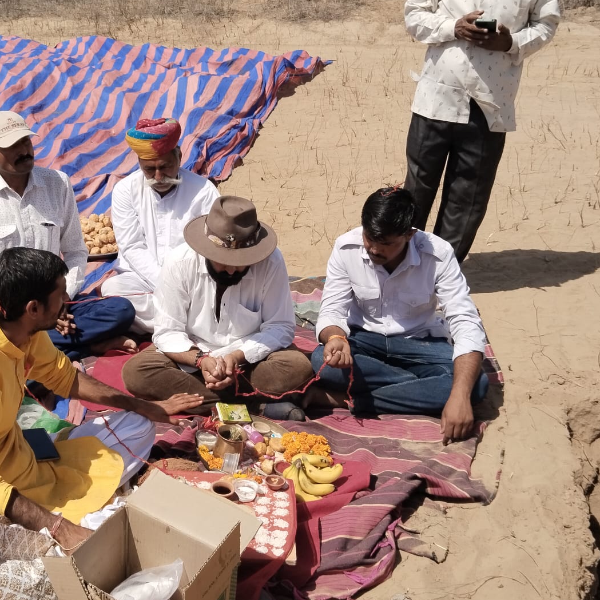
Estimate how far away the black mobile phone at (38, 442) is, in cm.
338.3
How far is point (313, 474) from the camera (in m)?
3.586
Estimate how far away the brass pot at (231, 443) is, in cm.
375.0
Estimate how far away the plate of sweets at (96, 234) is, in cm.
594.9
